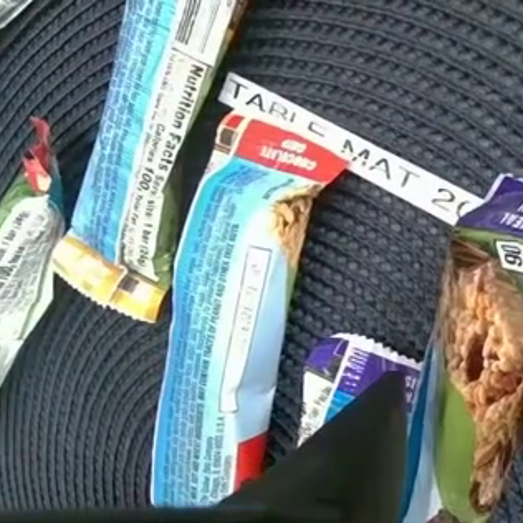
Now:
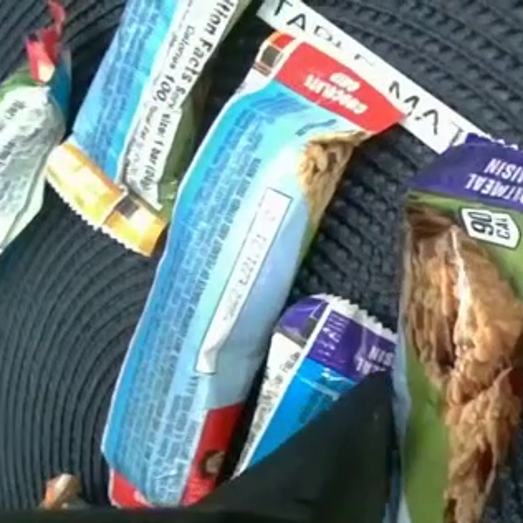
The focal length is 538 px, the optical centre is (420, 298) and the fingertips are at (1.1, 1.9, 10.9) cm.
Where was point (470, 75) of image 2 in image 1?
[408, 125]
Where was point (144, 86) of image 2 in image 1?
[128, 180]
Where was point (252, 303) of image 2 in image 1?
[256, 345]
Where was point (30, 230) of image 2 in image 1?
[45, 319]
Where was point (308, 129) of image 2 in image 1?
[272, 192]
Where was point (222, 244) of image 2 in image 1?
[221, 300]
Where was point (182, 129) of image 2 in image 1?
[166, 210]
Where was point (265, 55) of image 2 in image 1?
[223, 136]
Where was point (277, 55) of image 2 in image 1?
[232, 134]
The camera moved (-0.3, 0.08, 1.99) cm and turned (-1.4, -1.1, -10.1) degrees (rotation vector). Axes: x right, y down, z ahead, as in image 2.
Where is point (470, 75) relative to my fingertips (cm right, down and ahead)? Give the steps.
Match in image 1: (408, 125)
Lens distortion: small
Corrected for the turn = (408, 125) rotated by (1.4, 1.1, 10.1) degrees = (450, 112)
Disparity in y = 112 - 75 = 37 px
Pixels from centre = 112 - 298 = -186 px
Depth = (focal length * move down - pixels from centre * move ahead) / disparity = (538 * 0.08 - (-186) * 1.99) / 37 = (43.04 - (-370.14)) / 37 = 413.18 / 37 = 11.2 cm
Right of the camera = (x - centre x) * depth / focal length = (470 - 420) * 11.2 / 538 = 1.0 cm
Down from the camera = (y - centre y) * depth / focal length = (75 - 298) * 11.2 / 538 = -4.6 cm
From the fingertips = (right, down, depth) - fingertips = (1.0, -4.6, 11.2) - (1.1, 1.9, 10.9) = (-0.1, -6.5, 0.3) cm
Between the fingers? no
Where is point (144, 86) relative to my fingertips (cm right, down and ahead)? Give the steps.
Match in image 1: (128, 180)
Lens distortion: small
Corrected for the turn = (128, 180) rotated by (1.4, 1.1, 10.1) degrees = (165, 119)
Disparity in y = 119 - 86 = 33 px
Pixels from centre = 119 - 298 = -179 px
Depth = (focal length * move down - pixels from centre * move ahead) / disparity = (538 * 0.08 - (-179) * 1.99) / 33 = (43.04 - (-356.21)) / 33 = 399.25 / 33 = 12.1 cm
Right of the camera = (x - centre x) * depth / focal length = (144 - 420) * 12.1 / 538 = -6.2 cm
Down from the camera = (y - centre y) * depth / focal length = (86 - 298) * 12.1 / 538 = -4.8 cm
From the fingertips = (right, down, depth) - fingertips = (-6.2, -4.8, 12.1) - (1.1, 1.9, 10.9) = (-7.3, -6.7, 1.2) cm
Between the fingers? no
